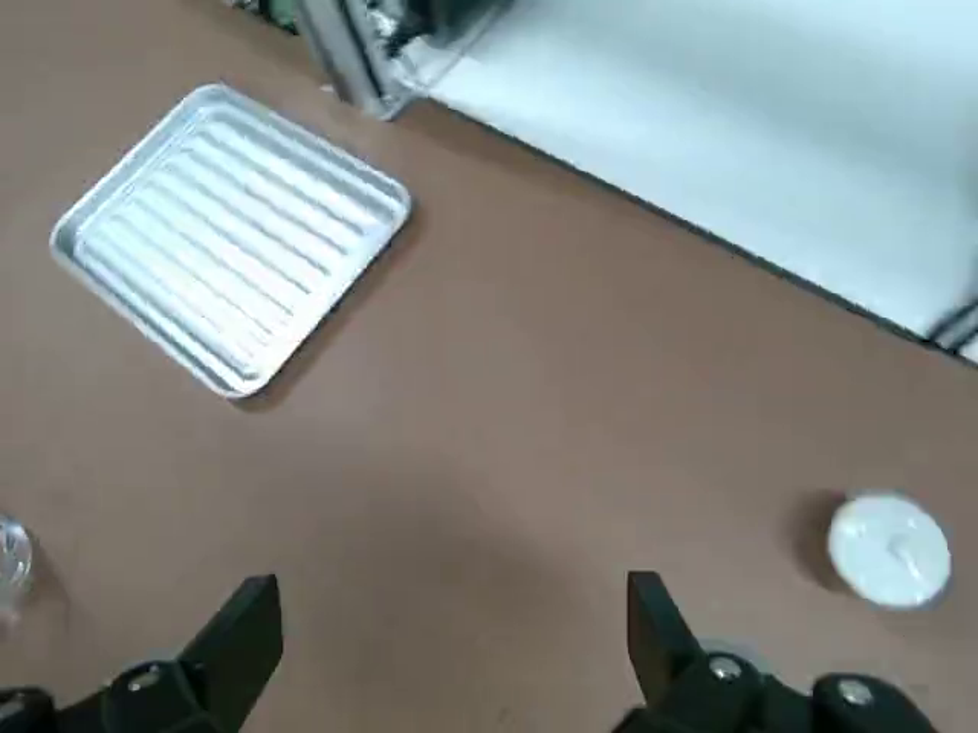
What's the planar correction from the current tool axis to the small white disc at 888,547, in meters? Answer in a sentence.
To center the small white disc at 888,547 on the tool axis, the gripper moves 0.197 m to the right and 0.044 m down.
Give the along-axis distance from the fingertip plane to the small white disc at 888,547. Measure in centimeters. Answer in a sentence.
The small white disc at 888,547 lies ahead of the gripper tips, along the gripper axis, by 12.0 cm.
